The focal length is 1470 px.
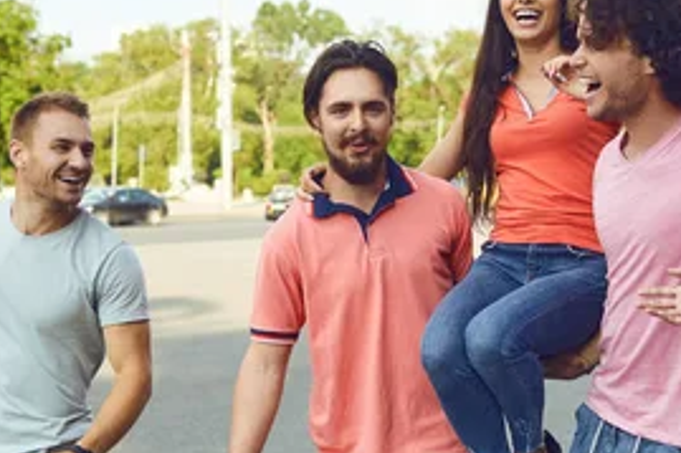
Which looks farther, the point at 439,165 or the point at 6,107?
the point at 6,107

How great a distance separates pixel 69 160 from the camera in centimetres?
383

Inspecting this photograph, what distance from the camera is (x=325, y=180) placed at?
3911mm

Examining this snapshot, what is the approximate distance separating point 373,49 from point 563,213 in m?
0.68

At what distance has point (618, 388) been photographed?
3523 millimetres

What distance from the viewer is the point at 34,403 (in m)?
3.84

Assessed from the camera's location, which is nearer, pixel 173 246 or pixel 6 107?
pixel 173 246

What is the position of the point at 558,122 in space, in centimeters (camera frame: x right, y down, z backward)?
(60, -29, -402)

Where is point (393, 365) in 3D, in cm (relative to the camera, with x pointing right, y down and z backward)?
(14, 36, -379)

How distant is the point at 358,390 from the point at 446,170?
0.86m

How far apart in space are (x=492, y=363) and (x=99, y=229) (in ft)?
3.70

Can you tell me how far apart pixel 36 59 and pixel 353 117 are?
1952 inches

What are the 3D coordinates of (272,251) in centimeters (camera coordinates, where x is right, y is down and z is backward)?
(-18, 7, -385)

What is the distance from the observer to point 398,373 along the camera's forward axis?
3789mm

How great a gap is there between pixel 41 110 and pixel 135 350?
0.67 metres

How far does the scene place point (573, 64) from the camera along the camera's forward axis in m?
3.66

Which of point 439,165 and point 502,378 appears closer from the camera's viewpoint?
point 502,378

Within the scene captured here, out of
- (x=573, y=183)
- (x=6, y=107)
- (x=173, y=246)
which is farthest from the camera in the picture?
(x=6, y=107)

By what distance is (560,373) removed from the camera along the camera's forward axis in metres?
3.87

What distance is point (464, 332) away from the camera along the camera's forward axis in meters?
3.71

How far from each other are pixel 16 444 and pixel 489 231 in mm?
1451

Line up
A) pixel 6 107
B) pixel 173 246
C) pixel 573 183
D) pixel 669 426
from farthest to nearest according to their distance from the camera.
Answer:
1. pixel 6 107
2. pixel 173 246
3. pixel 573 183
4. pixel 669 426

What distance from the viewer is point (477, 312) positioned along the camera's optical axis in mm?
3787
